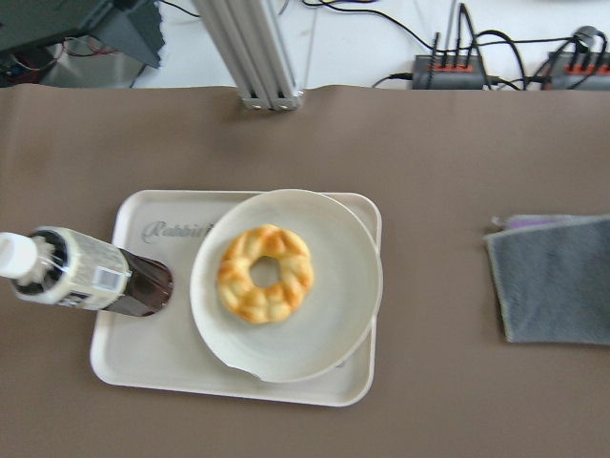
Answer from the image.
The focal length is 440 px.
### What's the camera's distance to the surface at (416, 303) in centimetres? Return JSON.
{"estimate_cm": 45.4}

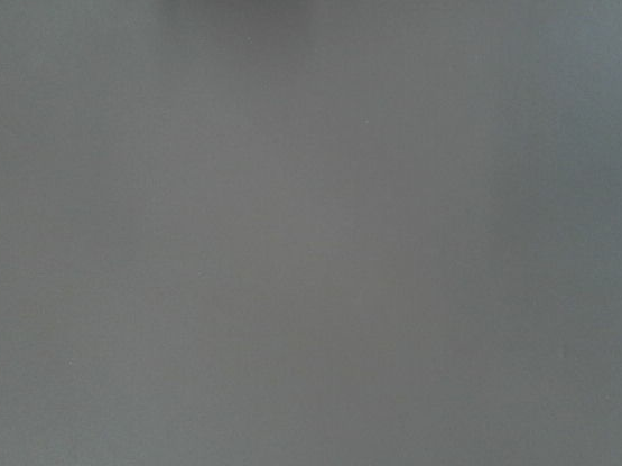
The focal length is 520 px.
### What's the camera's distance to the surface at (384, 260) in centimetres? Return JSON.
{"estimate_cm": 35.2}

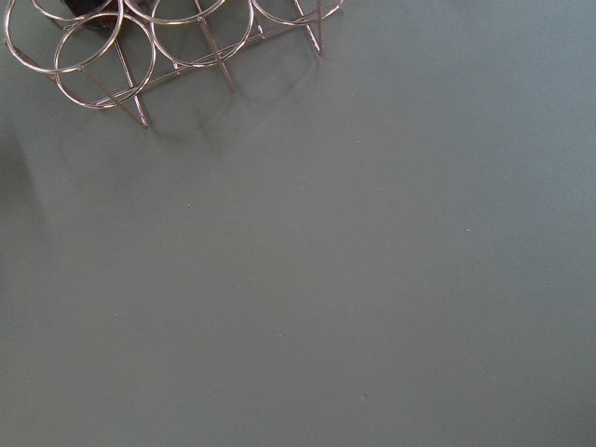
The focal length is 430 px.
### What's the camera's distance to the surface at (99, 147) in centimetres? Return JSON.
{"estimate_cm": 42.0}

